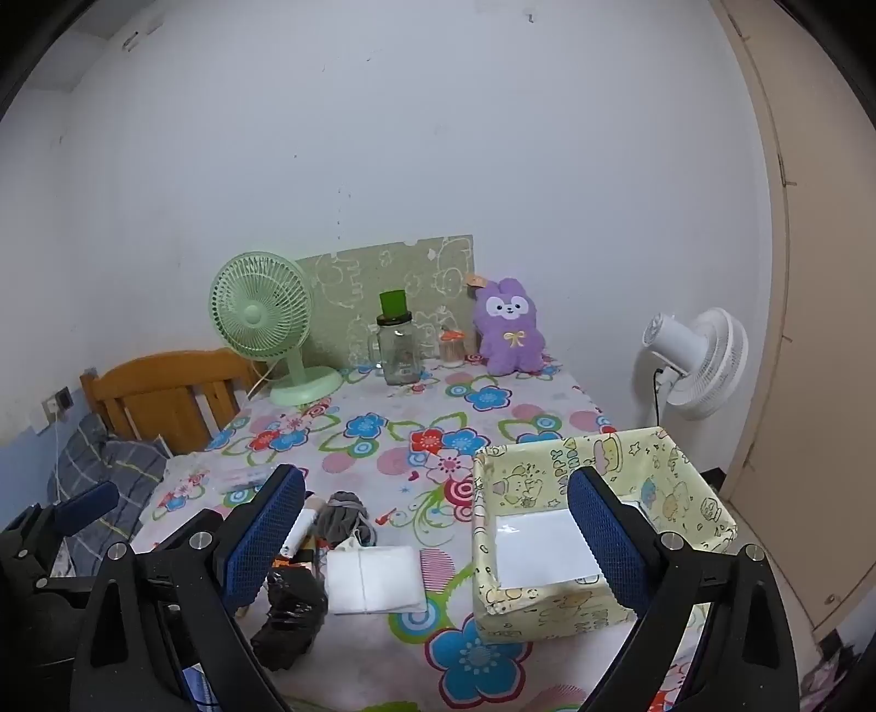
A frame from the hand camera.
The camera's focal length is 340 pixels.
If the aim is to nudge the purple plush bunny so it ends up nearer the green desk fan, should the gripper contact the purple plush bunny on its right or left side from the camera's perspective?
1. right
2. left
1.
If a finger tracing straight across the picture must touch the green lid before the green desk fan, does it start from the left or right?
1. left
2. right
2.
If x were measured leftward from the right edge, which of the wooden bed headboard at [156, 386] and the image centre would have the higher x, the object or the centre?
1. the object
2. the centre
1.
